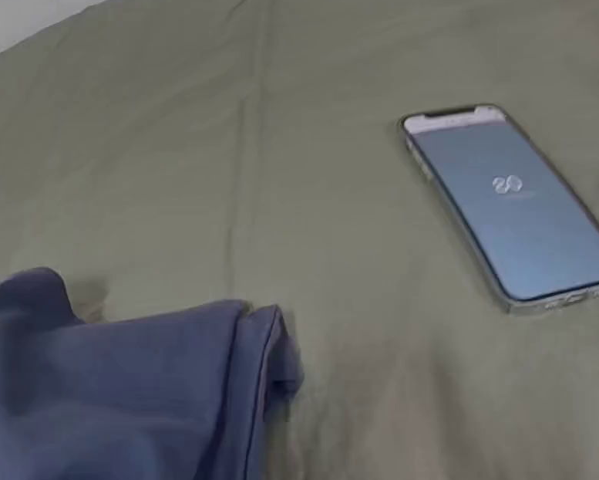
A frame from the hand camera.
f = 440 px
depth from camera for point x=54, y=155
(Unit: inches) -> Roughly 12.9 in from the viewpoint.
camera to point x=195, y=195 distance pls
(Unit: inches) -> That's 9.8 in.
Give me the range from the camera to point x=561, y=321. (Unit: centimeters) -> About 16.7 cm from the camera.
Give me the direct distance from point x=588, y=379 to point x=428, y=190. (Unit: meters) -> Around 0.121 m.
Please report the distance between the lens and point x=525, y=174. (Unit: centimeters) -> Estimated at 22.5 cm.
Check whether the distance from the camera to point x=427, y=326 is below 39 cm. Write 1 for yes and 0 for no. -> 1
